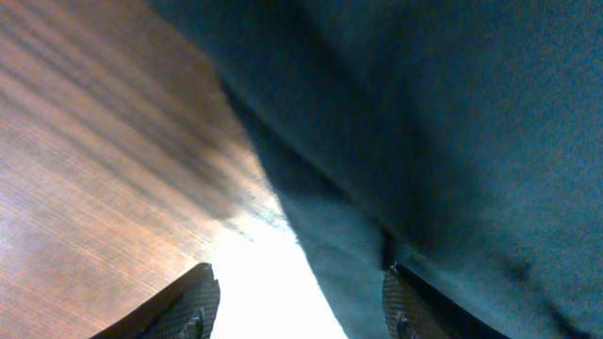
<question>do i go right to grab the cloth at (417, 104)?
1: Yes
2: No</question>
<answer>1</answer>
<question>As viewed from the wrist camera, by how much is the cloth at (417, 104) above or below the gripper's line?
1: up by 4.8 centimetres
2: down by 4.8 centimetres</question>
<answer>1</answer>
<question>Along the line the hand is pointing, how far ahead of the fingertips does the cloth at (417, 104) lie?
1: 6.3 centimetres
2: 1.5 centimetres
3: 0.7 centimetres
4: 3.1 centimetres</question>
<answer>4</answer>
